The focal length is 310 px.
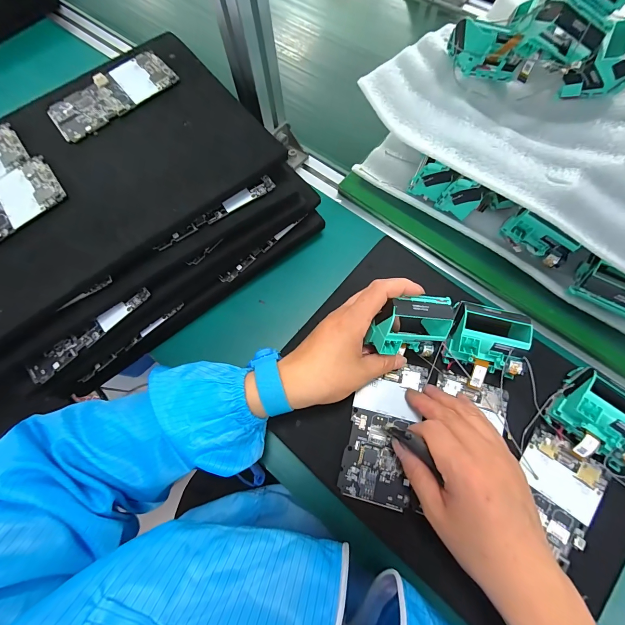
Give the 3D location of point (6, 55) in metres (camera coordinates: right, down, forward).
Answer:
(-0.537, -0.451, 0.539)

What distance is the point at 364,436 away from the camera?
0.293 metres

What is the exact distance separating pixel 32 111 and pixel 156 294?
9.68 inches

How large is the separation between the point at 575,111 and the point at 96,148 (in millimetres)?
506

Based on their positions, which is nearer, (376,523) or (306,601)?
(306,601)

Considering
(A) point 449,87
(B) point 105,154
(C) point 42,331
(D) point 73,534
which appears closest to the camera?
(D) point 73,534

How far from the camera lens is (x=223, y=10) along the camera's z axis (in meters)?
0.289

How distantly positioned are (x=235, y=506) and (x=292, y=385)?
23.7cm

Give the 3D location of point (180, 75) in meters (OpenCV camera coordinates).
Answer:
(-0.142, -0.256, 0.332)

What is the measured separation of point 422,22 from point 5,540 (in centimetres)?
88.0

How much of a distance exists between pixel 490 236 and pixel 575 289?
0.321 feet

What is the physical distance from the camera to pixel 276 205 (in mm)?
313

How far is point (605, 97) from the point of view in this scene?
0.329 m

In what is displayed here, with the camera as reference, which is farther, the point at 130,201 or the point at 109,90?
the point at 109,90

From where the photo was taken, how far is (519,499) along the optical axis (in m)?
0.210

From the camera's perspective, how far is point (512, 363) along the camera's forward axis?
0.934 feet

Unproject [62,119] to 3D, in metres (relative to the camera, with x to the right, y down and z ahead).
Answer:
(-0.259, -0.200, 0.318)

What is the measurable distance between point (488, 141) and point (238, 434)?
0.373 metres

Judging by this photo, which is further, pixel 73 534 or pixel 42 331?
pixel 42 331

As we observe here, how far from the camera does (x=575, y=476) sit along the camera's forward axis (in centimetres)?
27.4

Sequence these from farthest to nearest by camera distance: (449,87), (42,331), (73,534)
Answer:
(449,87) > (42,331) > (73,534)

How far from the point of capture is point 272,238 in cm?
34.9

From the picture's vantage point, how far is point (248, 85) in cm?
34.7
